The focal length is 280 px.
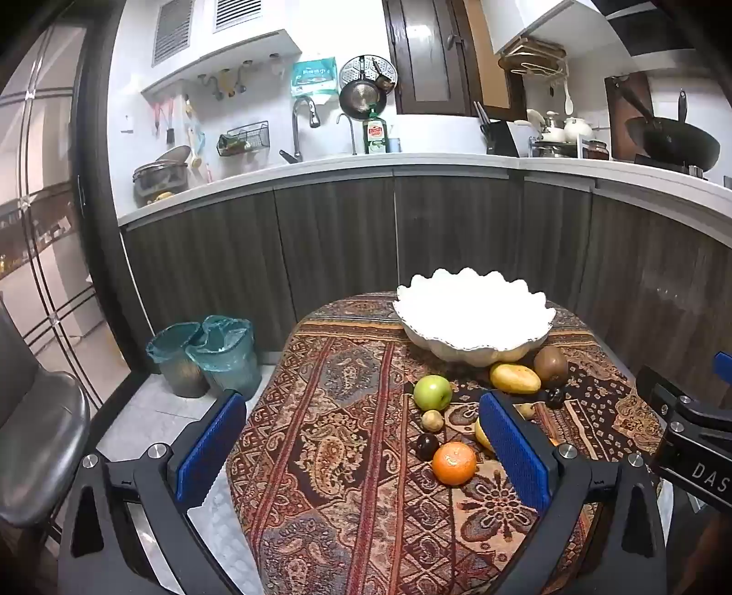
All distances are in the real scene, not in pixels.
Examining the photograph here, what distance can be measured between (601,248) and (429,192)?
1.842 ft

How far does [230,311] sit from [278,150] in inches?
34.69

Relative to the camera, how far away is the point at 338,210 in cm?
90.6

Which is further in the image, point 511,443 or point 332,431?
point 332,431

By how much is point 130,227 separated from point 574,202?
164.8 centimetres

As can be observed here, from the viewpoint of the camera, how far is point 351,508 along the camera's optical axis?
21.9 cm

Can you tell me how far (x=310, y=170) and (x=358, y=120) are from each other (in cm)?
60.7

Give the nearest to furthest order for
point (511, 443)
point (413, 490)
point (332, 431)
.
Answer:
point (511, 443) → point (413, 490) → point (332, 431)

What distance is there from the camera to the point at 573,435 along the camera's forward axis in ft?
0.82

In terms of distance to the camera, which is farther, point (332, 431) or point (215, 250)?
point (215, 250)

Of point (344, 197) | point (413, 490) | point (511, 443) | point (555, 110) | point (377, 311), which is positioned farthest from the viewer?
point (555, 110)

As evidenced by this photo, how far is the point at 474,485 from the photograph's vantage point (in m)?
0.23

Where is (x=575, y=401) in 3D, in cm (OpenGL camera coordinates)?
(29.7, -14.2, -29.8)

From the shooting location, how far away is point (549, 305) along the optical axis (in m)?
0.55

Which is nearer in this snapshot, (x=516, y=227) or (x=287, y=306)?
(x=516, y=227)

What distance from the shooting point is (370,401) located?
1.167 feet

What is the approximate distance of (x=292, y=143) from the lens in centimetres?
129.2

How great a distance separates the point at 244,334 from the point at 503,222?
40.75 inches

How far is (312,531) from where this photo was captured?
193mm

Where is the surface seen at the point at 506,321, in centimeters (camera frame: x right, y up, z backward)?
(26.9, -4.3, -49.2)

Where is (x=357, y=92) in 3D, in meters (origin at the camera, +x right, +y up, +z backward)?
(-0.039, 1.028, -1.141)

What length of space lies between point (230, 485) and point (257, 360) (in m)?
1.01

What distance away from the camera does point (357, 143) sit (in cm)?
123.5
